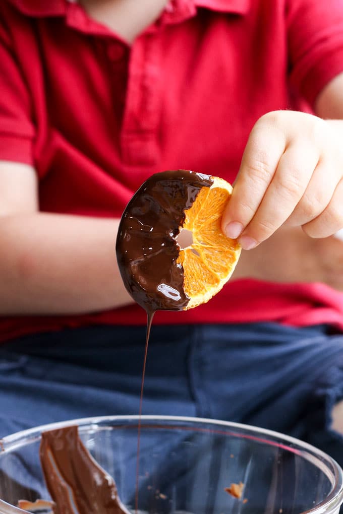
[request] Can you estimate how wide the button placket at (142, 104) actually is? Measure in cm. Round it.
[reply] That'd be about 2 centimeters.
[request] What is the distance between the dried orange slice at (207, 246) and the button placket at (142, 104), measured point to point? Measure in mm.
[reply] Around 220 millimeters.
